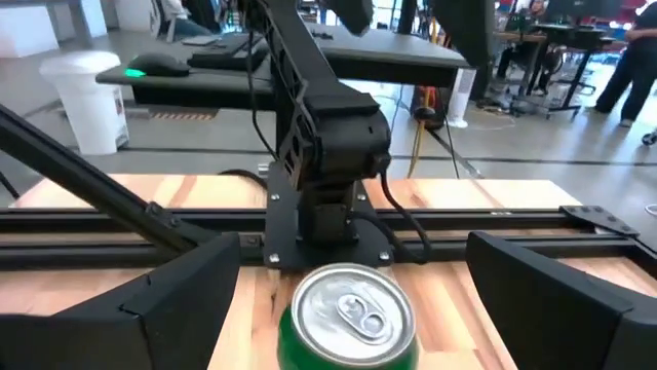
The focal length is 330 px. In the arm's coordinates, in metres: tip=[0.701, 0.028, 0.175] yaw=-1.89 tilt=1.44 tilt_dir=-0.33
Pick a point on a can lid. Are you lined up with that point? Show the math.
Can lid: at (352, 312)
Spot straight below the gripper: (342, 343)
Gap right in the picture ≈ 0.005 m
Gap up in the picture ≈ 0.014 m
Picture right, in the arm's axes = (cos(yaw), sin(yaw)) = (cos(-1.89), sin(-1.89)) = (-0.314, -0.949)
Picture up, in the arm's axes = (-sin(yaw), cos(yaw)) = (0.949, -0.314)
Move = gap right × picture right + gap up × picture up = 0.005 × (-0.314, -0.949) + 0.014 × (0.949, -0.314) = (0.012, -0.009) m
Goal = tip + move = (0.701, 0.028) + (0.012, -0.009) = (0.713, 0.019) m
Distance to move = √(0.012² + (-0.009)²) = 0.015 m
Lined up (within 0.02 m)? 0.015 < 0.02, so yes
